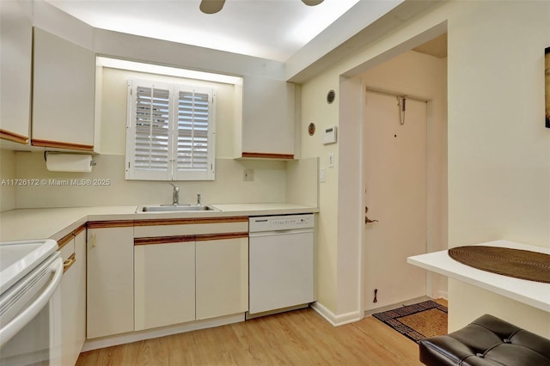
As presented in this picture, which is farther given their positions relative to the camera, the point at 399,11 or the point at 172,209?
the point at 172,209

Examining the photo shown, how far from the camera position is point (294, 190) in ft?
9.78

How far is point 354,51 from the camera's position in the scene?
2.10 metres

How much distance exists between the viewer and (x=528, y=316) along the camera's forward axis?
3.63 feet

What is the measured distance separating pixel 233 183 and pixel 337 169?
1.16 metres

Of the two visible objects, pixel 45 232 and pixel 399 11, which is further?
pixel 399 11

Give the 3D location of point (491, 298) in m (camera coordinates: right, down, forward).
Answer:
(0.98, 0.52, 1.24)

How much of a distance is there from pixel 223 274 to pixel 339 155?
1.37 m

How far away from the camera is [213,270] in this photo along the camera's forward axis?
2.21 m

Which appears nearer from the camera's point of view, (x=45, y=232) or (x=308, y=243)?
(x=45, y=232)

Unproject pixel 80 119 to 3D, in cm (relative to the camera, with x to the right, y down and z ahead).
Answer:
(-148, -48, 208)

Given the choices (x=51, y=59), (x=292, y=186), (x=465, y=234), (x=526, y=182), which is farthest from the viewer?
(x=292, y=186)

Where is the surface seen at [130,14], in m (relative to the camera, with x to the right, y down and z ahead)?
(-1.14, -1.33, 2.16)

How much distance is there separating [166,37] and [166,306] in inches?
91.8

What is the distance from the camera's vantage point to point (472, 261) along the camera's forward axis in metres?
0.98

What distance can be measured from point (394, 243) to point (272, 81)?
201 centimetres

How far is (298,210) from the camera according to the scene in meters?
2.49

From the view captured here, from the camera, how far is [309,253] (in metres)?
2.54

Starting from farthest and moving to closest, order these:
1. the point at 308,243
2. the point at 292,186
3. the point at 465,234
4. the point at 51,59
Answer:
the point at 292,186 > the point at 308,243 > the point at 51,59 > the point at 465,234

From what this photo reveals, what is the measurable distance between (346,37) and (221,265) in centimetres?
196

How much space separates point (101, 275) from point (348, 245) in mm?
1898

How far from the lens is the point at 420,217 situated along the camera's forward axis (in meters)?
2.81

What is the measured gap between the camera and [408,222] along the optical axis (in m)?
2.75
